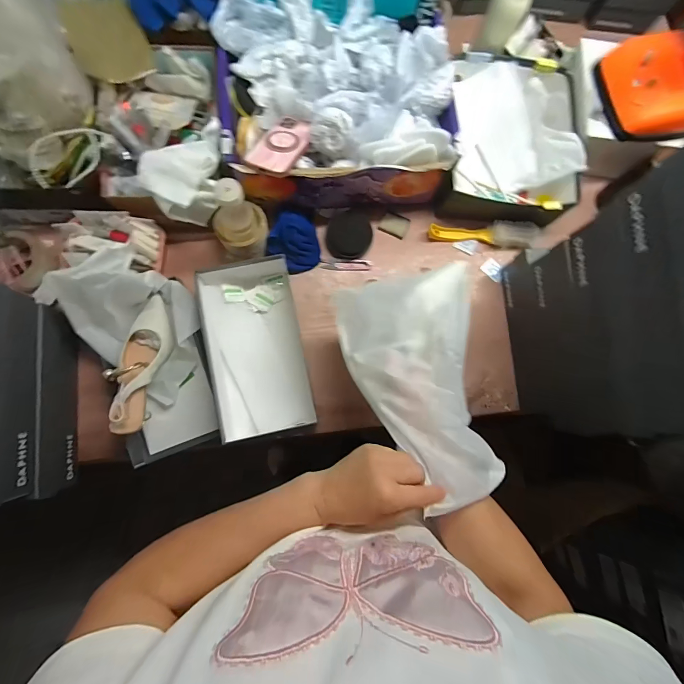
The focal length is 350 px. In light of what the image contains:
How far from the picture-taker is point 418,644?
0.219 metres

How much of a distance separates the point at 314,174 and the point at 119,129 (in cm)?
33.1

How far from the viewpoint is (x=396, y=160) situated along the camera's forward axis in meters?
0.576

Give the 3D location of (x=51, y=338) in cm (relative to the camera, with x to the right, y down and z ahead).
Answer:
(-47.7, -0.7, 57.2)

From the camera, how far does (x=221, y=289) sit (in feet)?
2.090

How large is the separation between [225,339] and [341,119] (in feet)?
1.383

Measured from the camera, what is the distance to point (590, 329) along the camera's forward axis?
1.617 feet

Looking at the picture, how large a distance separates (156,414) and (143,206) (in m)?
0.364

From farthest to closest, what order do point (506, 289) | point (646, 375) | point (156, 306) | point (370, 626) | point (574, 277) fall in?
1. point (506, 289)
2. point (156, 306)
3. point (574, 277)
4. point (646, 375)
5. point (370, 626)

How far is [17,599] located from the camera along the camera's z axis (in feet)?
5.022

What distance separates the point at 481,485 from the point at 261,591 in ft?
0.849

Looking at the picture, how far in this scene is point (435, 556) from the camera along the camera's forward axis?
0.293 m

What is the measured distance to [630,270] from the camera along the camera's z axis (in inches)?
16.70

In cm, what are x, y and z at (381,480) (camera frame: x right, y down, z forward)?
(3.8, 13.3, 33.5)

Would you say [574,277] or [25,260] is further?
[25,260]

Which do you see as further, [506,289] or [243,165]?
[506,289]

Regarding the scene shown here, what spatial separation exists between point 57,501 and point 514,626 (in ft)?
6.855

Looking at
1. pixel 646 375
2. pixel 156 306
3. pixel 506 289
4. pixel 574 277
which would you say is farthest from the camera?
pixel 506 289

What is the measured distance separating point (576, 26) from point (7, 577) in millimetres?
2751

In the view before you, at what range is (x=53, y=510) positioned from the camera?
5.346 feet

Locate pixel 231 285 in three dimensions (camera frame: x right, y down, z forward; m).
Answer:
(-0.208, -0.107, 0.651)

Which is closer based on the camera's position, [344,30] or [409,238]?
[344,30]

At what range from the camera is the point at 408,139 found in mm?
567
